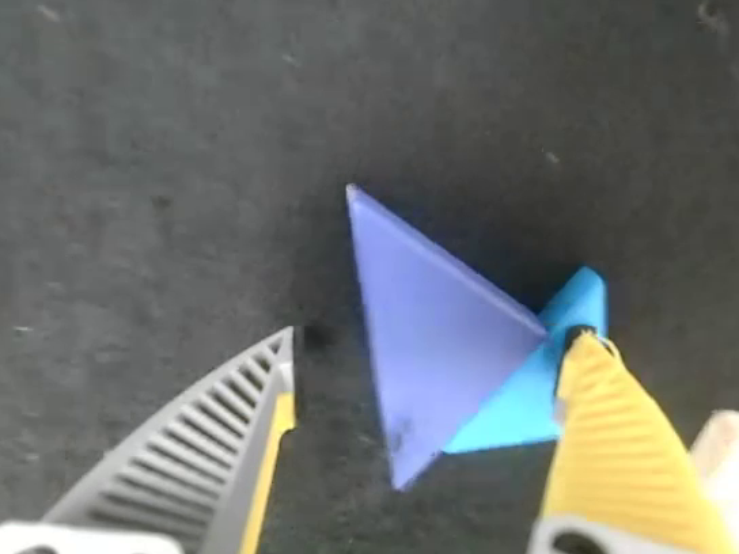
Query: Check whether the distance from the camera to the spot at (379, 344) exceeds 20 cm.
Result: Nope.
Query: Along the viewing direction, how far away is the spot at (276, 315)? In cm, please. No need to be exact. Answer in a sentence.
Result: From where the picture was taken, the spot at (276, 315) is about 12 cm away.
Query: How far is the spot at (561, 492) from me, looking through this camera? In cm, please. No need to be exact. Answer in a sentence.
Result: The camera depth at the spot at (561, 492) is 9 cm.
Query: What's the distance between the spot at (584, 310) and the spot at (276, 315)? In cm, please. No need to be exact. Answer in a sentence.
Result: The direct distance between the spot at (584, 310) and the spot at (276, 315) works out to 6 cm.
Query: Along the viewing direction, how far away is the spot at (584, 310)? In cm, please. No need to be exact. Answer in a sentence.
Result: In camera coordinates, the spot at (584, 310) has a depth of 12 cm.
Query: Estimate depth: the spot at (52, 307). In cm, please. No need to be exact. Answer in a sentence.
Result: The camera depth at the spot at (52, 307) is 11 cm.
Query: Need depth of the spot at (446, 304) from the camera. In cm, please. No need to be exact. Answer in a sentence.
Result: From the lens, the spot at (446, 304) is about 12 cm away.
